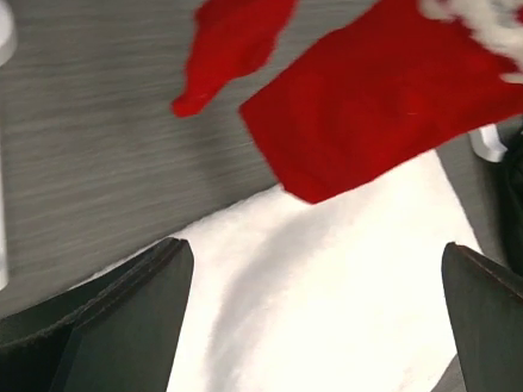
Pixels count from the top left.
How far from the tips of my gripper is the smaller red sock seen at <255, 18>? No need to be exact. Estimated at 0.09m.
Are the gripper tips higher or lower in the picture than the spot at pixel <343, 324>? The gripper tips are higher in the picture.
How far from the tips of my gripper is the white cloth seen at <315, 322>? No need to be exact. Estimated at 0.27m.
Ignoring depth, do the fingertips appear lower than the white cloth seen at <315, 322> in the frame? No.
